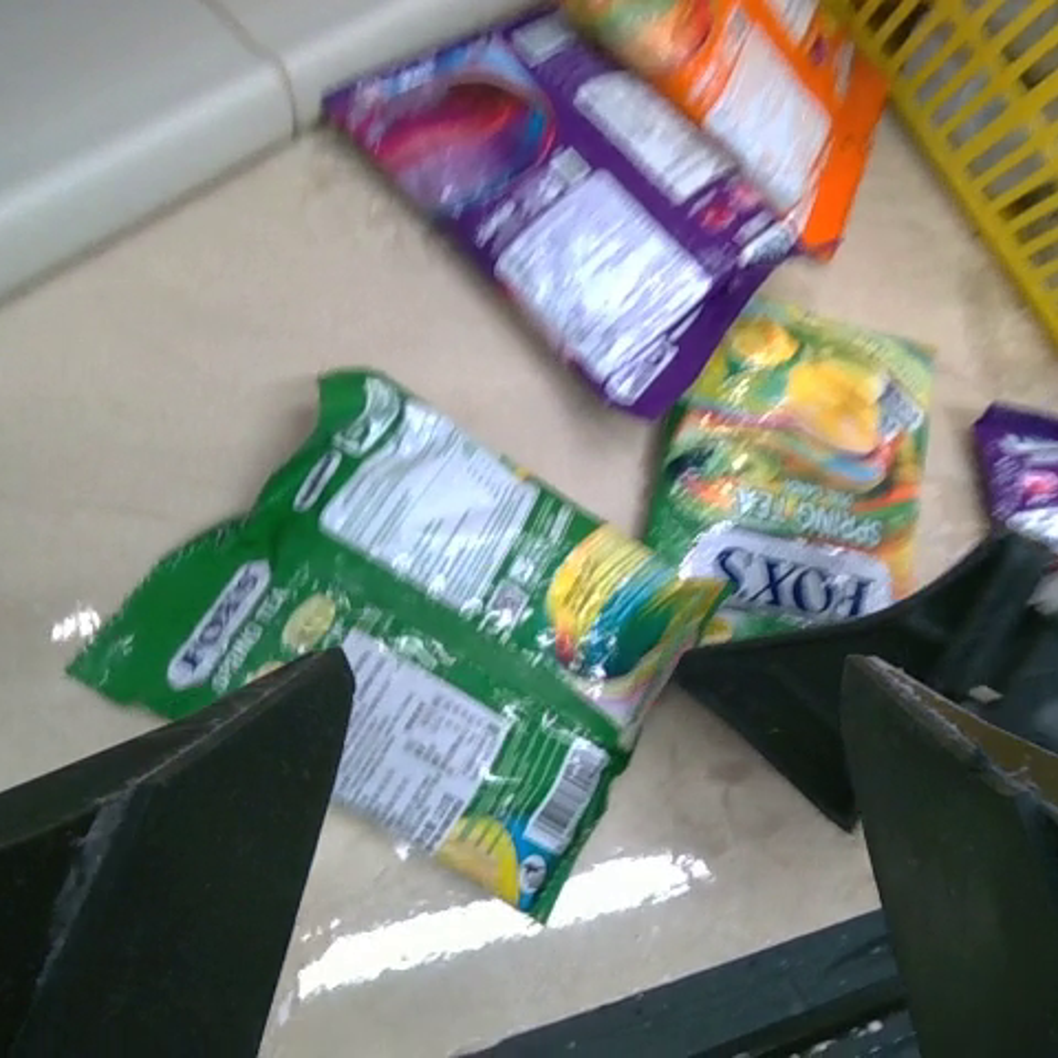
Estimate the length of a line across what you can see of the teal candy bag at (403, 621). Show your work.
True size ≈ 15.2 cm
Endpoints: (223, 524), (631, 746)
Apparent size = √((631 − 223)² + (746 − 524)²) = 464 px
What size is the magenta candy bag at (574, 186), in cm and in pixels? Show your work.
True size ≈ 15.4 cm
Endpoints: (439, 49), (721, 334)
Apparent size = √((721 − 439)² + (334 − 49)²) = 401 px
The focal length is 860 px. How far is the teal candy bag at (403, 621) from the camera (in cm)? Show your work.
Distance = focal length × true size / apparent size = 860 × 15.2 / 464 = 28.2 cm
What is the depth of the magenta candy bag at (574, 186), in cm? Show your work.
Distance = focal length × true size / apparent size = 860 × 15.4 / 401 = 33.0 cm
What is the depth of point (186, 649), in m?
0.259
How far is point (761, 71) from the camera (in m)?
0.381
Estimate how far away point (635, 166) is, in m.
0.334
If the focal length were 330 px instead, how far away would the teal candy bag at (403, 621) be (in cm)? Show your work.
Distance = focal length × true size / apparent size = 330 × 15.2 / 464 = 10.8 cm
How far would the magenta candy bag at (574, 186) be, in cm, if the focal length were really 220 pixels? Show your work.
Distance = focal length × true size / apparent size = 220 × 15.4 / 401 = 8.4 cm
